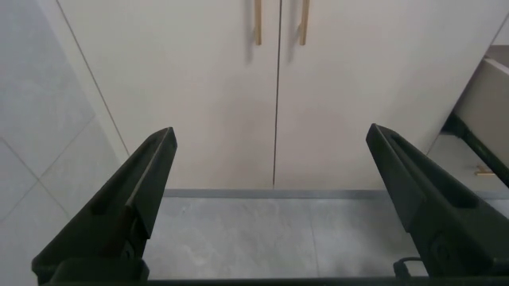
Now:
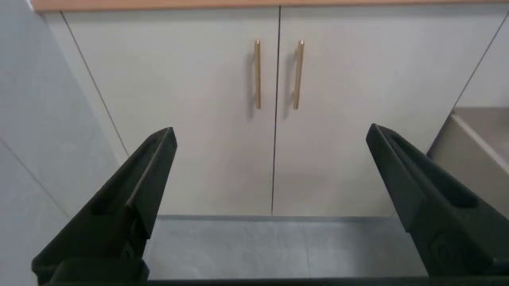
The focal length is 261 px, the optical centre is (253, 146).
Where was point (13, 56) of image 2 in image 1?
out of view
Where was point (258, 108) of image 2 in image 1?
[258, 45]
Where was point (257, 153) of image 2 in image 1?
[257, 109]
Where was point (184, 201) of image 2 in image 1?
[175, 171]
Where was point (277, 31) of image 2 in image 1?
out of view
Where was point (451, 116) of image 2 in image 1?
[484, 61]
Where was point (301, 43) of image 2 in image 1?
out of view
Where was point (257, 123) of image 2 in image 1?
[257, 69]
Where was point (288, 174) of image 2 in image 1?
[292, 136]
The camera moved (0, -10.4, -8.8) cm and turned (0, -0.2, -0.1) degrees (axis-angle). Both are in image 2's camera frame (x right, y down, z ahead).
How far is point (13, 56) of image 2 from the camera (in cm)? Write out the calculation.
In image 1: out of view, so can't triangulate
Estimated depth: about 42.8 cm
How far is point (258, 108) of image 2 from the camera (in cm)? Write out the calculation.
In image 1: (258, 45)
Lens distortion: small
With the camera's turn undone = (258, 45) rotated by (0, 0.2, 0.1) degrees = (259, 45)
Parallax in y = 45 - 108 = -63 px
Pixels from centre = 45 - 146 = -101 px
Depth = (focal length * move down - pixels from centre * move ahead) / parallax = (261 * (-10.4) - (-101) * (-8.8)) / (-63) = (-2714.4 - 888.8) / (-63) = -3603.2 / (-63) = 57.2 cm
